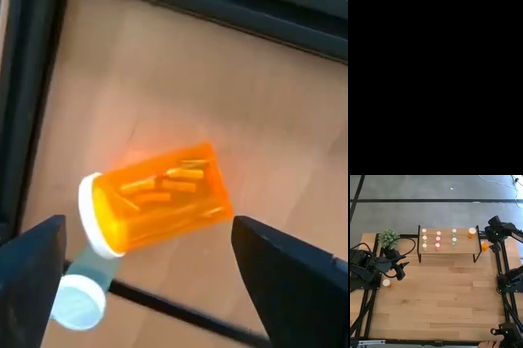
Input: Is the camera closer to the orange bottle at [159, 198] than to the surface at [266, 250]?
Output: no
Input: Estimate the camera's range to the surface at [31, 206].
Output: 0.192 metres
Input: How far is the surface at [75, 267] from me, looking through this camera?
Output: 0.148 metres
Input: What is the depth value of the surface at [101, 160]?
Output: 0.176 metres
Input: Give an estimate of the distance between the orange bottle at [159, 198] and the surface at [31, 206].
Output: 0.088 metres
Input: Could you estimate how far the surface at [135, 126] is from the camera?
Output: 0.167 metres
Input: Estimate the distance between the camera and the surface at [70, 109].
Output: 0.167 metres
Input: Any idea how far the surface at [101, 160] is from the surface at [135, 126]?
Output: 0.029 metres
